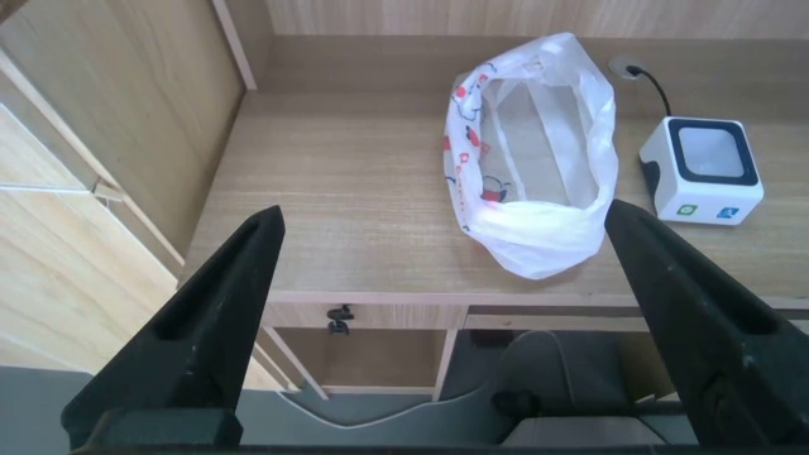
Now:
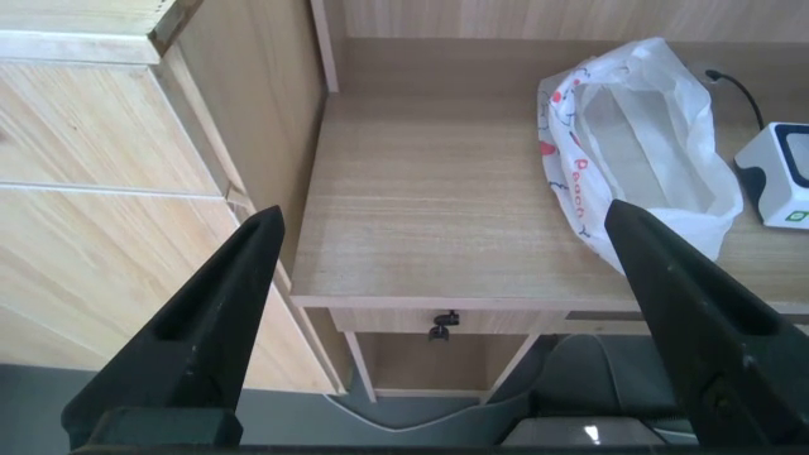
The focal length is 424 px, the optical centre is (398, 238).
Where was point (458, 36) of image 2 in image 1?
[384, 33]
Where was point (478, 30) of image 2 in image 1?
[403, 28]
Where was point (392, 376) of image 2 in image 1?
[341, 373]
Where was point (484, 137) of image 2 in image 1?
[395, 132]
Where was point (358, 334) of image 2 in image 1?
[277, 329]
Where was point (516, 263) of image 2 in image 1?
[405, 257]
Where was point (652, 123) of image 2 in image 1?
[564, 118]
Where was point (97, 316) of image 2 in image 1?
[21, 313]
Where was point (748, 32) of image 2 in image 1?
[671, 29]
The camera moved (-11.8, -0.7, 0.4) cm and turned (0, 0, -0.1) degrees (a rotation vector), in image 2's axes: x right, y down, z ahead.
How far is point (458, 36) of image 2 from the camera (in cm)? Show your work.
In image 1: (384, 33)
Lens distortion: small
With the camera's turn undone = (384, 33) rotated by (0, 0, 0.1) degrees = (384, 33)
Disparity in x = 384 − 458 = -74 px
Pixels from centre = 384 − 398 = -14 px
Depth = (focal length × move right − pixels from centre × move ahead) / disparity = (424 × (-11.8) − (-14) × 0.4) / (-74) = (-5003.2 − (-5.6)) / (-74) = -4997.6 / (-74) = 67.5 cm
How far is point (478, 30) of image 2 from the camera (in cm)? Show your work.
In image 1: (403, 28)
Lens distortion: small
With the camera's turn undone = (403, 28) rotated by (0, 0, 0.1) degrees = (403, 28)
Disparity in x = 403 − 478 = -75 px
Pixels from centre = 403 − 398 = 5 px
Depth = (focal length × move right − pixels from centre × move ahead) / disparity = (424 × (-11.8) − 5 × 0.4) / (-75) = (-5003.2 − 2) / (-75) = -5005.2 / (-75) = 66.7 cm
